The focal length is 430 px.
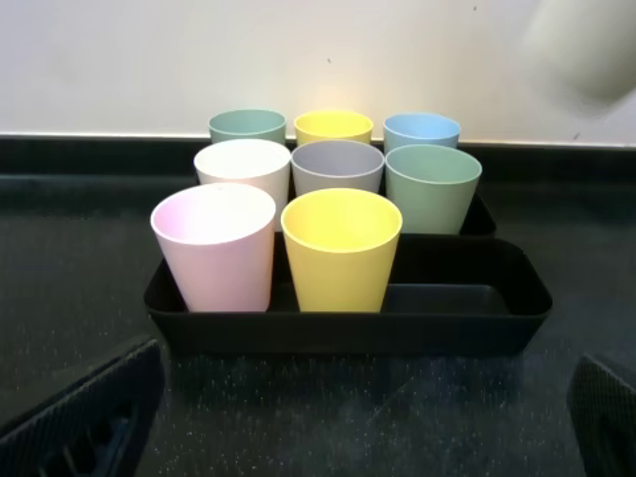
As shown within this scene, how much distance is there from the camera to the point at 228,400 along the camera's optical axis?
262 mm

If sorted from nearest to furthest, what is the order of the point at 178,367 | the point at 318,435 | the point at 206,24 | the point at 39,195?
the point at 318,435
the point at 178,367
the point at 206,24
the point at 39,195

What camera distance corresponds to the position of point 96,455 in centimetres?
8.1

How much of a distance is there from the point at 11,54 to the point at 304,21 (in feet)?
0.978

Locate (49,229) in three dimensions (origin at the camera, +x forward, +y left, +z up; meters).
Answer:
(0.423, 0.255, 0.008)

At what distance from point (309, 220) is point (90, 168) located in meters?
0.336

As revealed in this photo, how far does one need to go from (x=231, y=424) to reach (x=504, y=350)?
0.588ft

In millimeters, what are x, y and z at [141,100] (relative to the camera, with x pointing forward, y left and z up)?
(470, 188, 148)

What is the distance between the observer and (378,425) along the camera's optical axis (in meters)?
0.245

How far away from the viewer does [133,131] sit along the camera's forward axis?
0.491 meters

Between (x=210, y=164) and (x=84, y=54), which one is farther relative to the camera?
(x=84, y=54)

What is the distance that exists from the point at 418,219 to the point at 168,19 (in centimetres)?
31.2

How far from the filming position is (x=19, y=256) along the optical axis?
1.279ft

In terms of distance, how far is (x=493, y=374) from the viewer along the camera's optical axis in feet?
0.898

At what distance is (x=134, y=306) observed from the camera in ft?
1.098

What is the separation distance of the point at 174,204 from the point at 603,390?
0.811ft

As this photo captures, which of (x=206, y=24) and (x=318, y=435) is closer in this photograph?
(x=318, y=435)

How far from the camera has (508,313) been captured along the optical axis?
0.311 metres

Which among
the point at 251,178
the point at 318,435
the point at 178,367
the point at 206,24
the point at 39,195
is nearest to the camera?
the point at 318,435

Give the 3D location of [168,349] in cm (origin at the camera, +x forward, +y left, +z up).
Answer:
(29.7, 10.1, -7.5)

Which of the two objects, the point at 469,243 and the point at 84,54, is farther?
the point at 84,54

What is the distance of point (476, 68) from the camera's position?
1.426 ft

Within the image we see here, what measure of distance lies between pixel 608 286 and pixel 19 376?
43.8 cm
